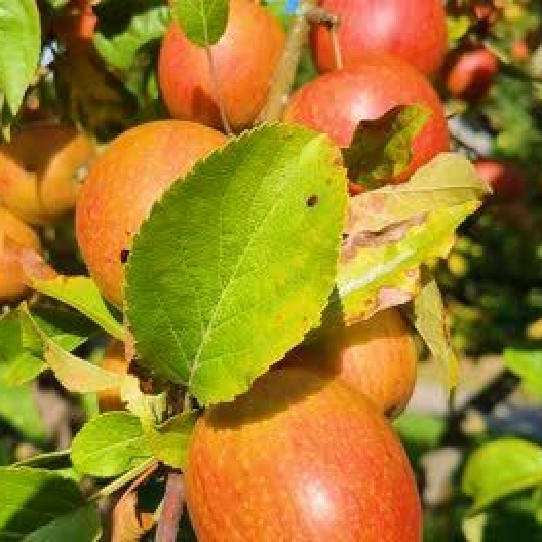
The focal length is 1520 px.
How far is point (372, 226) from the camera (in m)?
0.484
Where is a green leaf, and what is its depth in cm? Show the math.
Location: (237, 261)
Edge pixels: (171, 380), (311, 132)
Apparent size = sqrt((311 - 171)^2 + (380 - 132)^2) = 285 px
Actual size ≈ 8.1 cm
Depth = focal length * actual size / apparent size = 1520 * 8.1 / 285 = 43.2 cm
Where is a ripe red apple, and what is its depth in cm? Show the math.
Location: (132, 191)
Edge pixels: (87, 265), (177, 122)
Apparent size = sqrt((177 - 87)^2 + (265 - 122)^2) = 169 px
Actual size ≈ 5.5 cm
Depth = focal length * actual size / apparent size = 1520 * 5.5 / 169 = 49.5 cm
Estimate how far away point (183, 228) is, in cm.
42.7
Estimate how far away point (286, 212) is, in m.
0.429
